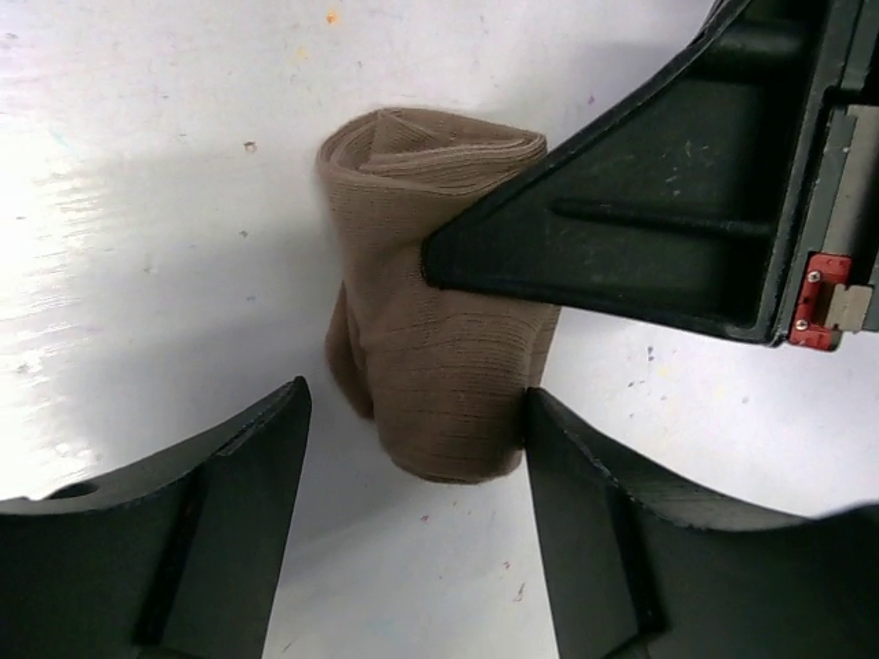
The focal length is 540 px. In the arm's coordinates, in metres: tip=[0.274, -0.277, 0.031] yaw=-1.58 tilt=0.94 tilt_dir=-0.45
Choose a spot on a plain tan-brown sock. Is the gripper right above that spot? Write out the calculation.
Plain tan-brown sock: pixel (437, 364)
Spot straight below the gripper: (416, 396)
Gap right in the image ≈ 0.000 m
Gap up in the image ≈ 0.011 m
Image right, in the arm's axes = (cos(yaw), sin(yaw)) = (cos(-1.58), sin(-1.58)) = (-0.009, -1.000)
Image up, in the arm's axes = (-sin(yaw), cos(yaw)) = (1.000, -0.009)
Move = gap right × image right + gap up × image up = 0.000 × (-0.009, -1.000) + 0.011 × (1.000, -0.009) = (0.011, 0.000) m
Goal = tip + move = (0.274, -0.277) + (0.011, 0.000) = (0.285, -0.277) m
Length of the move = √(0.011² + 0.000²) = 0.011 m
Lined up (within 0.02 m)? 0.011 < 0.02, so yes
